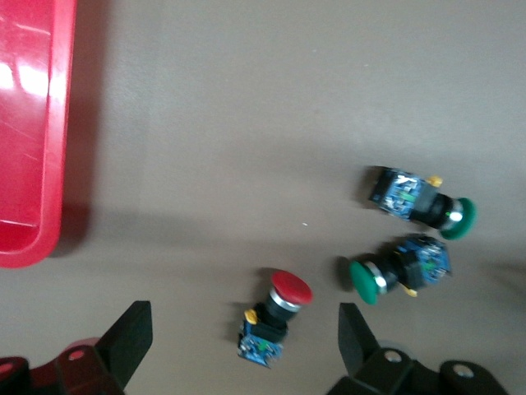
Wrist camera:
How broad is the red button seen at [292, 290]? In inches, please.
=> The real-world width of the red button seen at [292, 290] is close to 1.5 in.
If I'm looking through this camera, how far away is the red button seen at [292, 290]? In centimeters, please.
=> The camera sees the red button seen at [292, 290] at a depth of 26.3 cm.
